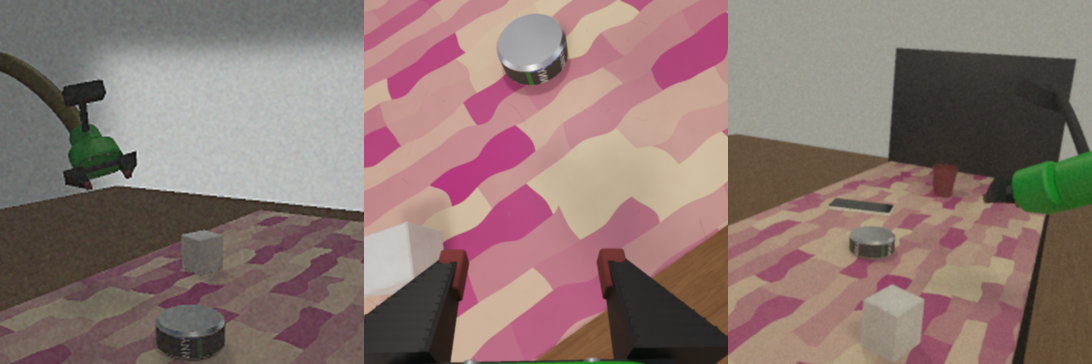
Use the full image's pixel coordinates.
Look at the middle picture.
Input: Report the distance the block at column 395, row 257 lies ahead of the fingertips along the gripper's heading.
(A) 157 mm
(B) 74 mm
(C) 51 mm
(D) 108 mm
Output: (B) 74 mm
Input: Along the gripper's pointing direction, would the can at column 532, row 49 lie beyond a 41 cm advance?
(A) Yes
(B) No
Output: (B) No
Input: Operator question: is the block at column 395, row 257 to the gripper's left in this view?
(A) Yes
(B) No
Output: (A) Yes
